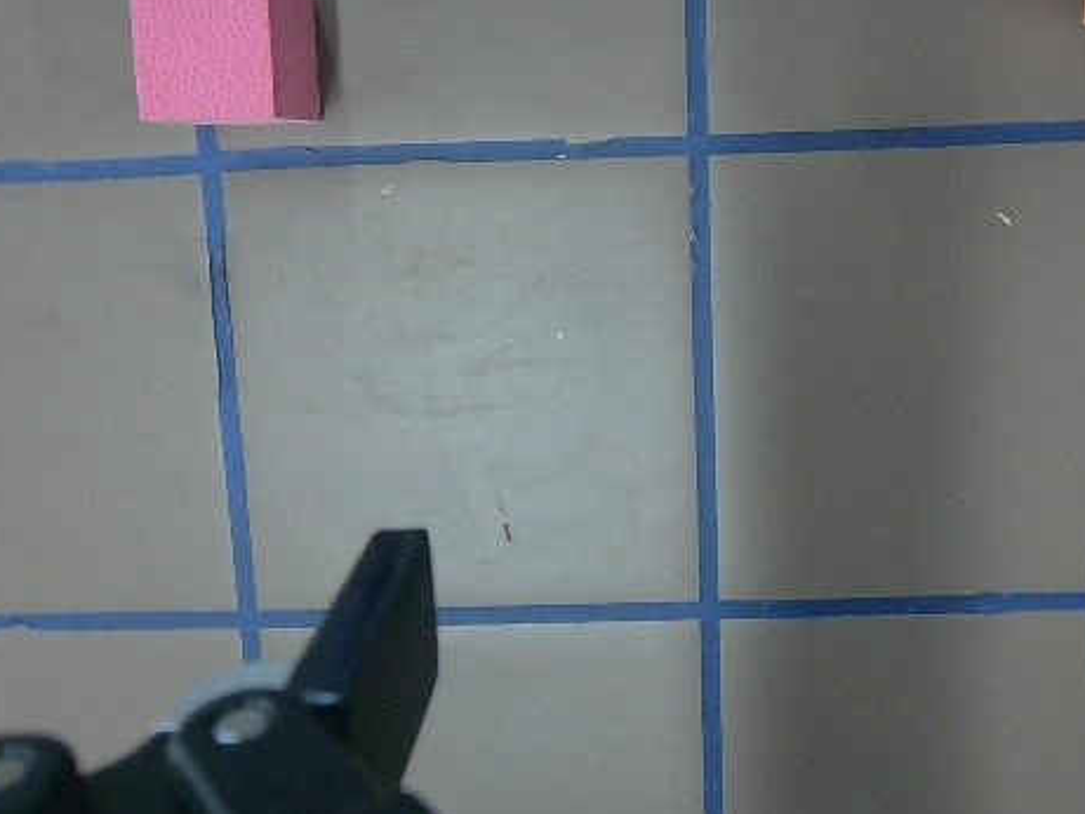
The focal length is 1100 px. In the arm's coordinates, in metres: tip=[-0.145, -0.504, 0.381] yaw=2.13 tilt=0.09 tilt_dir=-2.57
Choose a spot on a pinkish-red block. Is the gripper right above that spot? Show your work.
Pinkish-red block: pixel (227, 48)
Where the gripper would land: (726, 263)
Error right in the picture ≈ -0.214 m
Error up in the picture ≈ 0.102 m
Picture right, in the arm's axes = (cos(yaw), sin(yaw)) = (cos(2.13), sin(2.13)) = (-0.531, 0.848)
Picture up, in the arm's axes = (-sin(yaw), cos(yaw)) = (-0.848, -0.531)
Move = error right · picture right + error up · picture up = -0.214 · (-0.531, 0.848) + 0.102 · (-0.848, -0.531) = (0.027, -0.236) m
Target = tip + move = (-0.145, -0.504) + (0.027, -0.236) = (-0.118, -0.740) m
Distance to move = √(0.027² + (-0.236)²) = 0.238 m
Lined up (within 0.02 m)? 0.238 ≥ 0.02, so no
